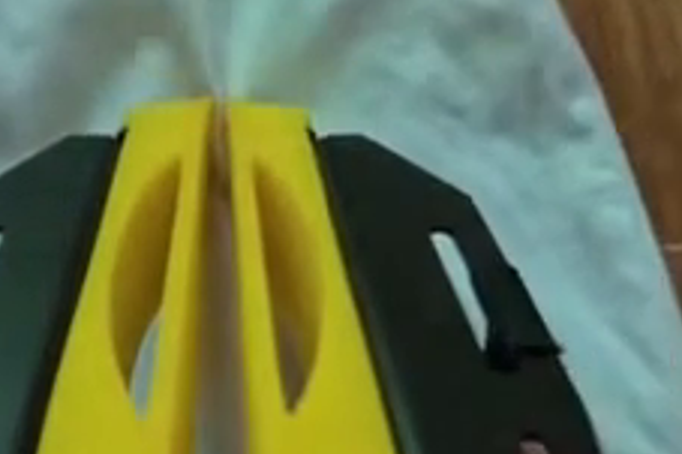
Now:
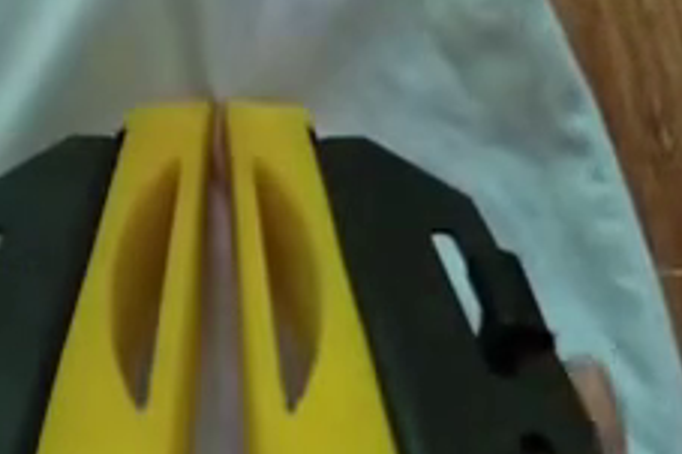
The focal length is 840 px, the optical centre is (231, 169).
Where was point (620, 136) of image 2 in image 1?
[626, 112]
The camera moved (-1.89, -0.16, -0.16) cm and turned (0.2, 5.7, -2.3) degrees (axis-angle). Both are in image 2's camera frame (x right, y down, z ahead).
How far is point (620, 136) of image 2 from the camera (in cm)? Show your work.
Same point in image 1: (626, 112)
Lens distortion: too large to triangulate
Depth by eye: about 17.4 cm
